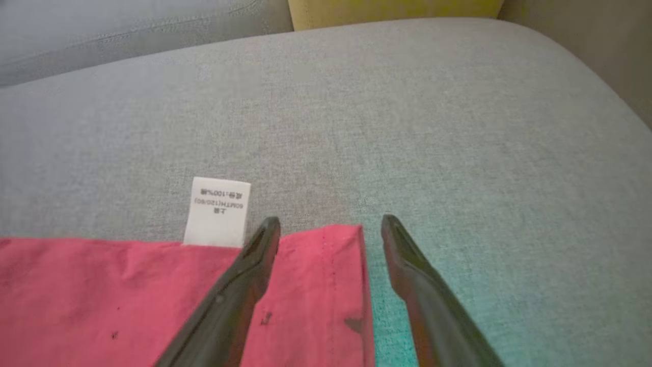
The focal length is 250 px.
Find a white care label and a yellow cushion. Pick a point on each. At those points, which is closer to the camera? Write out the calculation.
White care label: pixel (216, 225), depth ≈ 11.9 cm
Yellow cushion: pixel (316, 13), depth ≈ 33.1 cm
Compare the depths: 11.9 < 33.1
Answer: white care label
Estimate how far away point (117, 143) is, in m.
0.170
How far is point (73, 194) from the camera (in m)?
0.150
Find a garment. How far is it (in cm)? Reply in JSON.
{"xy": [100, 297], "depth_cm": 11.6}
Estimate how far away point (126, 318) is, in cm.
11.1
